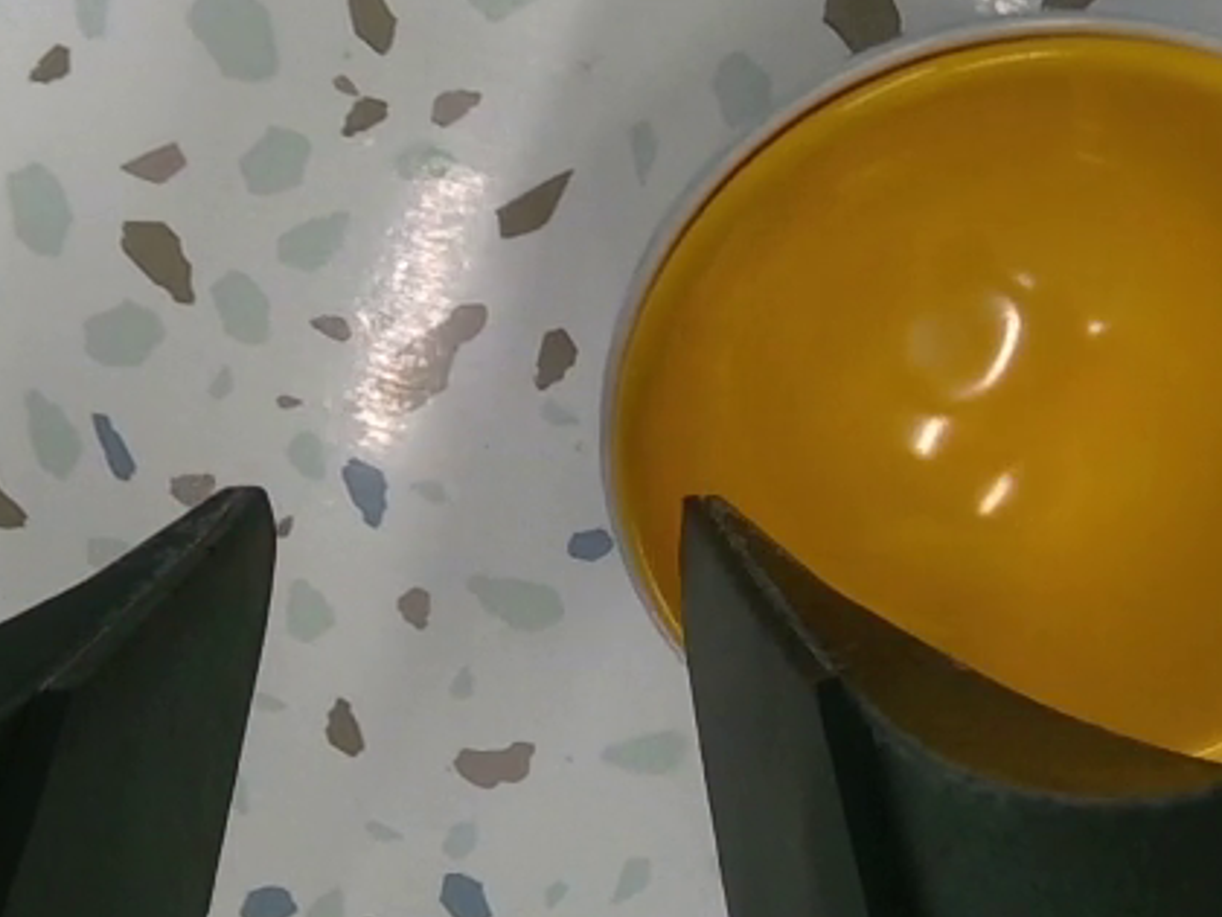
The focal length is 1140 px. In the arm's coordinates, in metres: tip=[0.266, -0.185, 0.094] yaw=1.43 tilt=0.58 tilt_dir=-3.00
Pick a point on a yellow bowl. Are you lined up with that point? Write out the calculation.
Yellow bowl: pixel (1051, 336)
Going straight down, the gripper lands at: (565, 335)
Offset right in the picture ≈ 0.084 m
Offset up in the picture ≈ 0.013 m
Picture right, in the arm's axes = (cos(yaw), sin(yaw)) = (cos(1.43), sin(1.43)) = (0.140, 0.990)
Picture up, in the arm's axes = (-sin(yaw), cos(yaw)) = (-0.990, 0.140)
Move = offset right × picture right + offset up × picture up = 0.084 × (0.140, 0.990) + 0.013 × (-0.990, 0.140) = (-0.001, 0.085) m
Target = tip + move = (0.266, -0.185) + (-0.001, 0.085) = (0.265, -0.100) m
Distance to move = √((-0.001)² + 0.085²) = 0.085 m
Lined up (within 0.02 m)? 0.085 ≥ 0.02, so no
